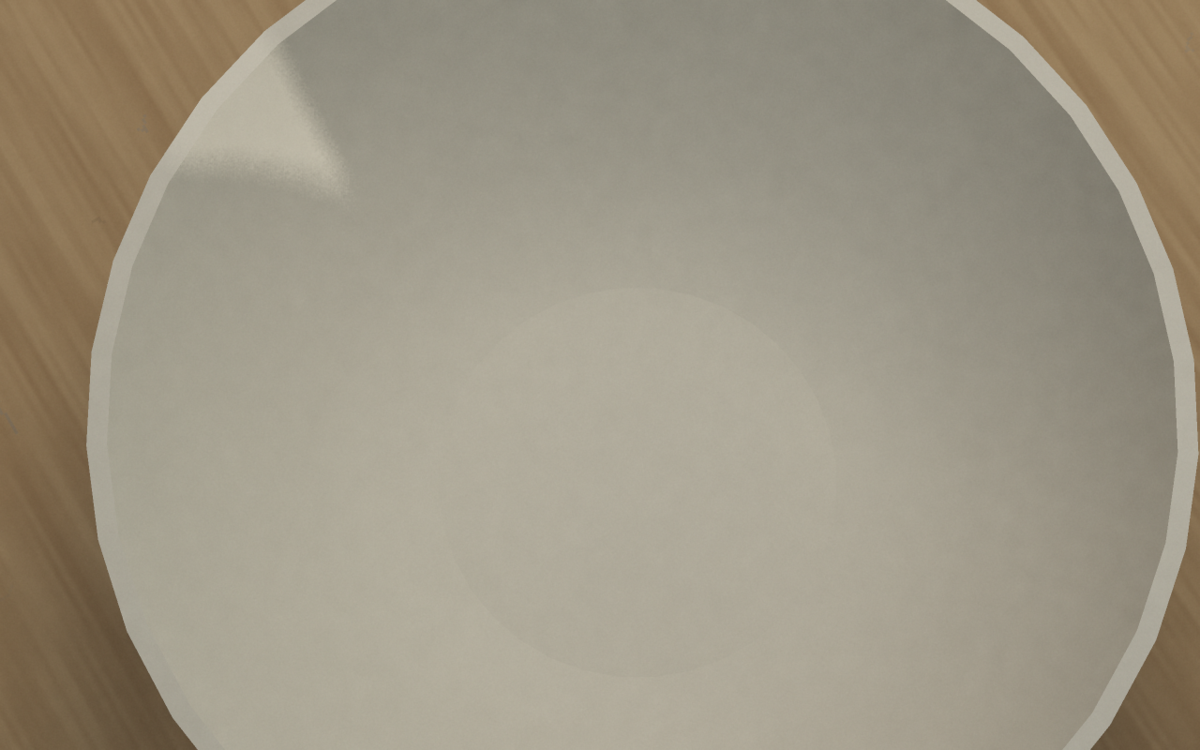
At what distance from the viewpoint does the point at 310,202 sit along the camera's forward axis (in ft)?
1.442

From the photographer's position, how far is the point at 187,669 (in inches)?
15.67

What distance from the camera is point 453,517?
45.1 cm

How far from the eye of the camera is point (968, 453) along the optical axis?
0.444 metres

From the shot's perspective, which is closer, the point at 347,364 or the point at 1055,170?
the point at 1055,170

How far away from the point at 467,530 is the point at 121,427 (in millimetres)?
69

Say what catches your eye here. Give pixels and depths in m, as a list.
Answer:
- bowl (642,386): 0.457 m

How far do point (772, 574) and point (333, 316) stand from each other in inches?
3.27

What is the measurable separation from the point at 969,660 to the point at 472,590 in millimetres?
82

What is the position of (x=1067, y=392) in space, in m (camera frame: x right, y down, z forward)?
(0.073, 0.003, 0.429)

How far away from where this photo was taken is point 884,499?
1.478ft

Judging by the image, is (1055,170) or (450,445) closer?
(1055,170)

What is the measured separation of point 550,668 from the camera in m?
0.445

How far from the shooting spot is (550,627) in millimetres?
447

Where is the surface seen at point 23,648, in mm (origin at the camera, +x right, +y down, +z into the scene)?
(-94, 45, 450)

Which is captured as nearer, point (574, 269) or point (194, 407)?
point (194, 407)

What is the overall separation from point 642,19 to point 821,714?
11.5 centimetres

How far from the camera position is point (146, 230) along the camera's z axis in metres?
0.408
